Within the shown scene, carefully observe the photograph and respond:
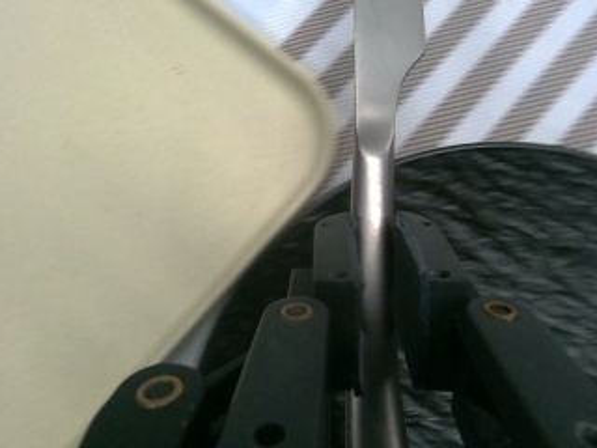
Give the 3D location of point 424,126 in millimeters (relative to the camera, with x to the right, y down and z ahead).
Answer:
(51, -39, 159)

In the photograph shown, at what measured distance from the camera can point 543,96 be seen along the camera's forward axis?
0.503ft

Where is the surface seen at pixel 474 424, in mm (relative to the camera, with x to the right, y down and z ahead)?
(29, 33, 65)

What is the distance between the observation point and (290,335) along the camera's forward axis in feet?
0.22

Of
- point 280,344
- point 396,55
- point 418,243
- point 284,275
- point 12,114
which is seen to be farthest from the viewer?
point 12,114

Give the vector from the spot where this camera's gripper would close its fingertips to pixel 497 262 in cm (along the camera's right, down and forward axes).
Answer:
(4.8, 0.7, 2.1)

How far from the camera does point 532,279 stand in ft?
0.43

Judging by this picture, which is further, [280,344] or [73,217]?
[73,217]

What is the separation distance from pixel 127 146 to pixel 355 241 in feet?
0.41

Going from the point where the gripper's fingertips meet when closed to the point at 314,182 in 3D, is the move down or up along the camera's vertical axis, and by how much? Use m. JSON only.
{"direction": "up", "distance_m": 0.022}

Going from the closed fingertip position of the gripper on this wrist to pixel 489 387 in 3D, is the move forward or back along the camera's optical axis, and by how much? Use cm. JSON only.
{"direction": "back", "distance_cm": 5.4}

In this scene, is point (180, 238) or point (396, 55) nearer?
point (396, 55)

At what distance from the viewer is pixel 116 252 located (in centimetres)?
17.1

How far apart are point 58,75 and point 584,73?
0.22 meters

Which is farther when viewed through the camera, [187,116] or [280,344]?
[187,116]

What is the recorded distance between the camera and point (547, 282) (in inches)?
5.08

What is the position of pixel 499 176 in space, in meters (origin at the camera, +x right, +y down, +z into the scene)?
(0.068, -0.016, 0.132)

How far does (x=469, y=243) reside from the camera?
13.4cm

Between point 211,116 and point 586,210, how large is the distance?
0.14 m

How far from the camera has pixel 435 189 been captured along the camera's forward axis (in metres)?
0.14

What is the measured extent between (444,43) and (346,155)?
2.50 inches

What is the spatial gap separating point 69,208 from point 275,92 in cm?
9.8

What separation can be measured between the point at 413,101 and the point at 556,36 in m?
0.07

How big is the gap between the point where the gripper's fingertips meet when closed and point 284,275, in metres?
0.04

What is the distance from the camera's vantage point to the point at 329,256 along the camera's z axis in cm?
8.4

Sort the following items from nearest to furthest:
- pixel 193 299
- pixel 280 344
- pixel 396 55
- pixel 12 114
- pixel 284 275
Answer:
pixel 280 344 < pixel 396 55 < pixel 284 275 < pixel 193 299 < pixel 12 114

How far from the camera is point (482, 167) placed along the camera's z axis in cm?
13.2
